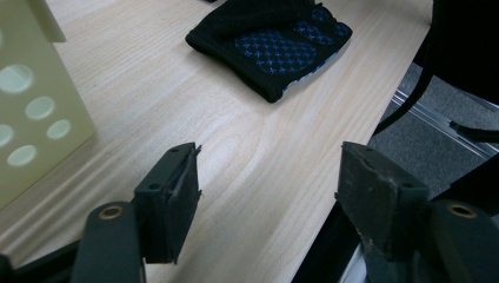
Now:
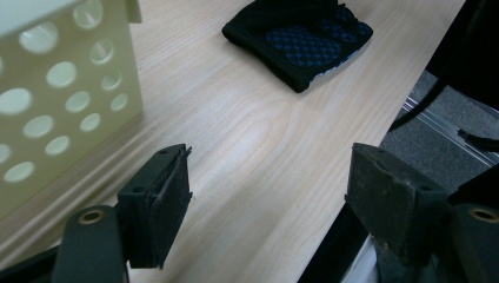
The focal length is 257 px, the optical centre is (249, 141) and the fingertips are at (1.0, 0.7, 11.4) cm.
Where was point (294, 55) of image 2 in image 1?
[265, 62]
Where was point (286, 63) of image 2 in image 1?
[256, 71]
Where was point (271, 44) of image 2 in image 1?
[240, 51]
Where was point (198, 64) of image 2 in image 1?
[160, 77]
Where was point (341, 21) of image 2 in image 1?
[318, 22]
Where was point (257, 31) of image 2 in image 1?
[224, 37]
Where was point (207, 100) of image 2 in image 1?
[170, 117]
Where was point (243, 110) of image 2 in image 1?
[209, 126]
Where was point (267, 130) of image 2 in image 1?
[237, 147]
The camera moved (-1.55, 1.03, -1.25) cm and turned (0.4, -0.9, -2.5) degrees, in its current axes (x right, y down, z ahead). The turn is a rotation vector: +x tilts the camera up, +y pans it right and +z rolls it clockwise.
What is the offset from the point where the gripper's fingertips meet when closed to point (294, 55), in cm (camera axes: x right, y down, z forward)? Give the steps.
Match in image 1: (265, 62)
Lens distortion: small
Without the rotation = (265, 62) rotated by (-0.4, 0.9, 2.5) degrees = (272, 65)
Parallax in x = 272 - 294 = -22 px
Pixels from centre = 272 - 249 = 23 px
Depth = (focal length * move right - pixels from centre * move ahead) / parallax = (257 * (-1.55) - 23 * (-1.25)) / (-22) = (-398.35 - (-28.75)) / (-22) = -369.6 / (-22) = 16.8 cm
Right of the camera = (x - centre x) * depth / focal length = (294 - 249) * 16.8 / 257 = 2.9 cm
Down from the camera = (y - centre y) * depth / focal length = (55 - 141) * 16.8 / 257 = -5.6 cm
Offset = (right, down, depth) - fingertips = (2.9, -5.6, 16.8) - (1.0, 0.7, 11.4) = (1.9, -6.3, 5.4) cm
If I closed now, would that point be between the fingertips? no
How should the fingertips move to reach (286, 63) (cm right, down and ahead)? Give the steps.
Match in image 1: (256, 71)
Lens distortion: small
Without the rotation = (256, 71) rotated by (-0.4, 0.9, 2.5) degrees = (263, 73)
Parallax in x = 263 - 286 = -23 px
Pixels from centre = 263 - 249 = 14 px
Depth = (focal length * move right - pixels from centre * move ahead) / parallax = (257 * (-1.55) - 14 * (-1.25)) / (-23) = (-398.35 - (-17.5)) / (-23) = -380.85 / (-23) = 16.6 cm
Right of the camera = (x - centre x) * depth / focal length = (286 - 249) * 16.6 / 257 = 2.4 cm
Down from the camera = (y - centre y) * depth / focal length = (63 - 141) * 16.6 / 257 = -5.0 cm
Offset = (right, down, depth) - fingertips = (2.4, -5.0, 16.6) - (1.0, 0.7, 11.4) = (1.4, -5.7, 5.2) cm
If I closed now, would that point be between the fingertips? no
